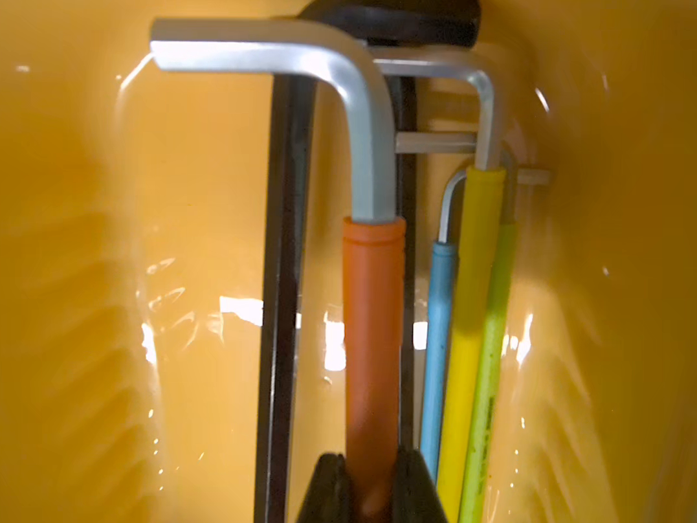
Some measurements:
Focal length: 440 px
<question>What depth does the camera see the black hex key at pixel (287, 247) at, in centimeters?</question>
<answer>10.5 cm.</answer>
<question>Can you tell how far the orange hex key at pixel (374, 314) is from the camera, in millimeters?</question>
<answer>Roughly 77 mm from the viewpoint.</answer>
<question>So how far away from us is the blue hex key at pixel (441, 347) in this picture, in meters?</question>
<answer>About 0.127 m from the camera.</answer>
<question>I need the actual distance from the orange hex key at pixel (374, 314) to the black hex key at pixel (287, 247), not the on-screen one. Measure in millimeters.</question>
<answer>Straight line: 36 mm.</answer>
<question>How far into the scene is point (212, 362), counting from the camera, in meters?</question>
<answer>It's roughly 0.153 m from the lens.</answer>
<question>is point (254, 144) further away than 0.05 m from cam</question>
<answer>yes</answer>
